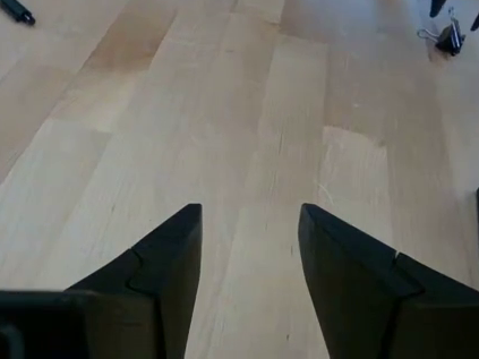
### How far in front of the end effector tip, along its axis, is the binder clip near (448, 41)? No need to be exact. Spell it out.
Twenty-six centimetres

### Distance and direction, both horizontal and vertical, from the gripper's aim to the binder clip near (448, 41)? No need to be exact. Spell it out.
Twenty-one centimetres to the right and four centimetres up

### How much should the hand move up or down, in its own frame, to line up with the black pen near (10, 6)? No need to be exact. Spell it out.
Seven centimetres up

